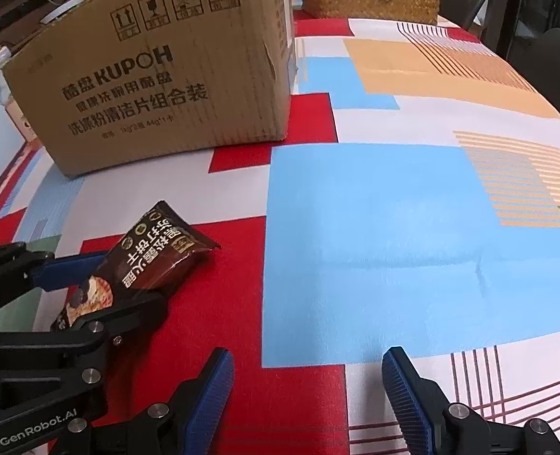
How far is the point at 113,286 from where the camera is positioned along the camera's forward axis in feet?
0.472

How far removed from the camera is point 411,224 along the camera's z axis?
0.534ft

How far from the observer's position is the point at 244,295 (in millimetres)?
152

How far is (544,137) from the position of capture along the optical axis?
0.207 meters

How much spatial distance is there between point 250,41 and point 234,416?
20.0 cm

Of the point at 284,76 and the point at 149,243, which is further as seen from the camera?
the point at 284,76

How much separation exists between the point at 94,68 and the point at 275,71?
13.0 centimetres

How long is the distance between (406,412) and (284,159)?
17.6 cm

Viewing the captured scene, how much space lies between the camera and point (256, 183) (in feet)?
0.654

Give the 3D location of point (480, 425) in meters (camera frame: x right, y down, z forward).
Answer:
(0.056, 0.054, 0.055)

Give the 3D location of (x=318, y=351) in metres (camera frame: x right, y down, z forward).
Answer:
(0.017, 0.057, 0.129)

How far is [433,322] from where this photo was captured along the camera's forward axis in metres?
0.127

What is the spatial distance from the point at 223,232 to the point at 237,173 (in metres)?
0.051

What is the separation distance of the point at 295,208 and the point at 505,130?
0.223 m

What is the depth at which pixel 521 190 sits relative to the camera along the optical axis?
170 millimetres

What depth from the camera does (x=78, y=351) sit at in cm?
8.6

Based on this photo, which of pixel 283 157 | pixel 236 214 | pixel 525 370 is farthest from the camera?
pixel 283 157

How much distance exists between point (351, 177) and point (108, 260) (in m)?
0.160

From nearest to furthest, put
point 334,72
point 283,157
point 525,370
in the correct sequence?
point 525,370 → point 283,157 → point 334,72

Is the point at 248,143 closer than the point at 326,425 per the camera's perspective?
No

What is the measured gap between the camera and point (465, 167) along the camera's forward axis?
0.187m

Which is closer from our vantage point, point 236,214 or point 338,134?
point 236,214

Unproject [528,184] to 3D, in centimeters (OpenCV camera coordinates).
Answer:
(19.2, -4.3, 17.2)
